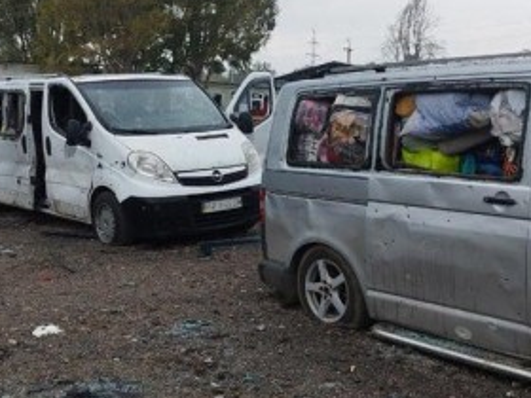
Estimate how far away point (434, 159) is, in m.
5.07
